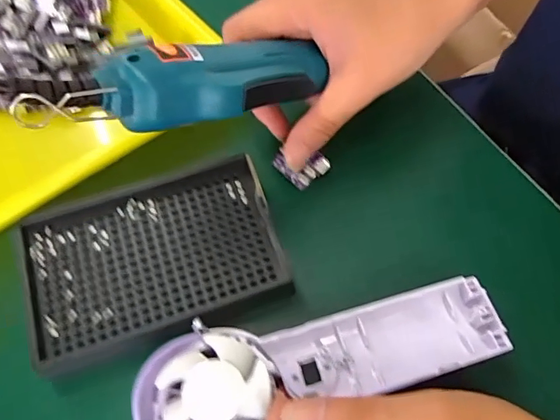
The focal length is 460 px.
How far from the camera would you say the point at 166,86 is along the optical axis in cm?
20.7

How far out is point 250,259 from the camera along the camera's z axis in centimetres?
26.6

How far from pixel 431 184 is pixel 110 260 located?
0.229 m

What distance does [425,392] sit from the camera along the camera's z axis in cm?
18.8

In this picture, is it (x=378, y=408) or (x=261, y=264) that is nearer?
(x=378, y=408)

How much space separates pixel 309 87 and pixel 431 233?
0.155 meters

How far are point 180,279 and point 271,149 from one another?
4.42 inches

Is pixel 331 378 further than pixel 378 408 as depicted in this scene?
Yes

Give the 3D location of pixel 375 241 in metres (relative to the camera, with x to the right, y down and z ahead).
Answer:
(0.072, 0.024, 0.341)

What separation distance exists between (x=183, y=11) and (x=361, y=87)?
15.9 cm

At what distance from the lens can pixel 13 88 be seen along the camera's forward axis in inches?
7.34

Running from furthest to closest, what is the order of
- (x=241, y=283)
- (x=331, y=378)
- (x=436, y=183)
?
(x=436, y=183)
(x=241, y=283)
(x=331, y=378)

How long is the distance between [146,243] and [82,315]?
0.166 ft

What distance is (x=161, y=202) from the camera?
286 millimetres

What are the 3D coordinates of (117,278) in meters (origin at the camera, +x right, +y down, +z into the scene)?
(-0.090, 0.038, 0.264)

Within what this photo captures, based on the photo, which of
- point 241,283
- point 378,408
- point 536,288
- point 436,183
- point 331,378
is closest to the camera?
point 378,408

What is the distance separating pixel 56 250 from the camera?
27.4cm

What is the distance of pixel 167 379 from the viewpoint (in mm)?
204

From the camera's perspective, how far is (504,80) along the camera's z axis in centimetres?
34.1

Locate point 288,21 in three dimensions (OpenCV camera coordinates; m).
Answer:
(0.005, -0.101, 0.257)

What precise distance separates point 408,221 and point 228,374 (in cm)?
19.6

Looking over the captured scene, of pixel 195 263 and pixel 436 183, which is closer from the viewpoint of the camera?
pixel 195 263

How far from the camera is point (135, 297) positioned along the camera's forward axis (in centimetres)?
25.8
